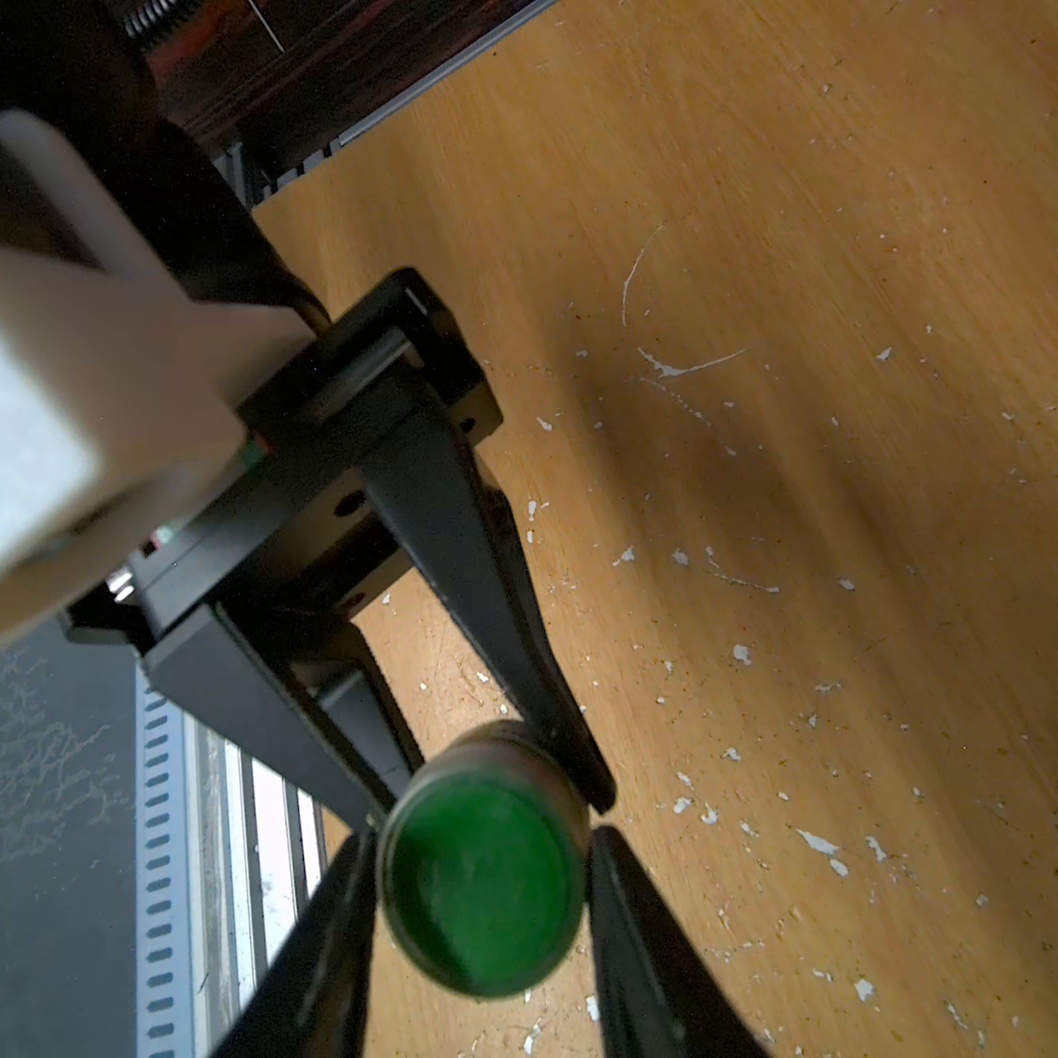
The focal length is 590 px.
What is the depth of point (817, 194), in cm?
32.0
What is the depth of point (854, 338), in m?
0.29
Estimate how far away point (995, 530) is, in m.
0.24
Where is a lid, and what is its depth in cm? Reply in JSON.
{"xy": [480, 889], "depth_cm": 8.7}
